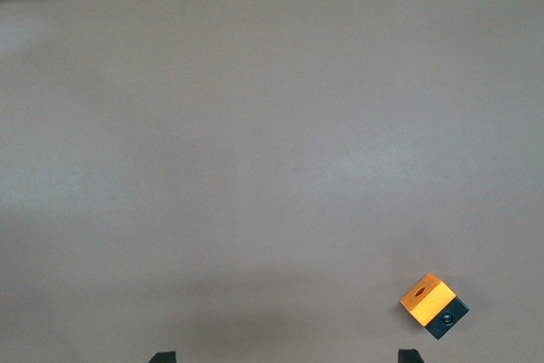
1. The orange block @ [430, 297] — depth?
Looks like 59.1 centimeters.
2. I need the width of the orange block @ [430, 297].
Best guess: 7.2 centimeters.
